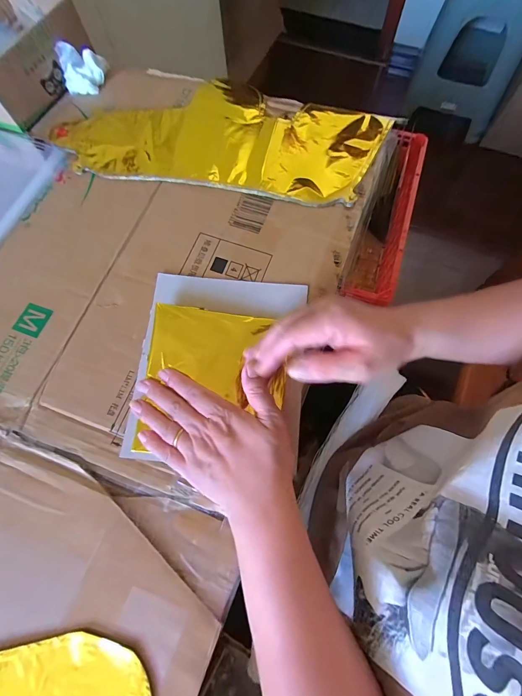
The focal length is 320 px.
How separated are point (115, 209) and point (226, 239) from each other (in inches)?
5.72

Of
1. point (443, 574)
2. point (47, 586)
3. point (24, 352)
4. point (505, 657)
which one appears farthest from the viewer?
point (24, 352)

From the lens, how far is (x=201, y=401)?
0.952ft

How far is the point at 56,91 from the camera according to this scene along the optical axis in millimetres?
461

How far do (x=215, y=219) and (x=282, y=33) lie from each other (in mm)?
1830

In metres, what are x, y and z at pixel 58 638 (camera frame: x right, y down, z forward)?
(-0.159, 0.229, 0.255)

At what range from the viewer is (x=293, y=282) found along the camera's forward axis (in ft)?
1.176

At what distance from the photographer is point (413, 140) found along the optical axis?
0.767m

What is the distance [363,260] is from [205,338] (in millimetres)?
582

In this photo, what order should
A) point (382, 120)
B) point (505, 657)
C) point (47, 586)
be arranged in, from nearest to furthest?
point (505, 657)
point (47, 586)
point (382, 120)

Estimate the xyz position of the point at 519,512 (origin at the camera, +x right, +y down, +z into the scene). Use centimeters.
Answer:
(14.6, 9.2, 18.2)

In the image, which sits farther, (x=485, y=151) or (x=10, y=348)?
(x=485, y=151)

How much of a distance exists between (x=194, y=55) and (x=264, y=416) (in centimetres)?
164.8

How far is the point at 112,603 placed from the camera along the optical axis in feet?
0.853

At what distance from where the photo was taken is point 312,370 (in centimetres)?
25.5

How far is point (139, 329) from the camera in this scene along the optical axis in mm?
345

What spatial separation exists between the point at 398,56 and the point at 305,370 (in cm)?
206.3

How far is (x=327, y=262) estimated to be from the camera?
36.6 cm

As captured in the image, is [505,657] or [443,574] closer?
[505,657]

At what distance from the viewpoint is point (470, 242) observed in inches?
65.89

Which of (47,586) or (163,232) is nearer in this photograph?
(47,586)

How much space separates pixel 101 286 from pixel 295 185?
0.257 metres

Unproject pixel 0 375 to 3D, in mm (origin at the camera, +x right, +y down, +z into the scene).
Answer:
(-265, 28, 330)
